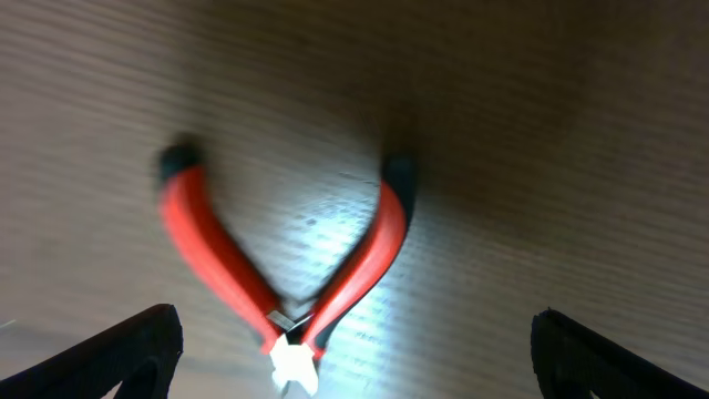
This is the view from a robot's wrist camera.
From this vantage point, how far off is point column 386, row 258 (m)? Answer: ~0.123 m
Does the gap between the lens and point column 109, row 356 exceed 0.031 m? Answer: yes
what depth is point column 93, row 183 at
(Unit: m) Answer: ~0.130 m
depth from camera for point column 337, row 61
(Unit: m) Answer: ~0.112 m
I'd like to know which is nearer the camera: point column 604, row 358 or point column 305, row 153. Answer: point column 604, row 358
Quick one: depth of point column 217, row 269 (m)? Answer: ~0.126 m
Determine the distance from point column 217, row 269 to point column 93, row 183. (Unit: m) Answer: ~0.056 m
How much distance lies between point column 337, row 61 and point column 386, row 258, point to point (m)? Answer: ~0.066 m
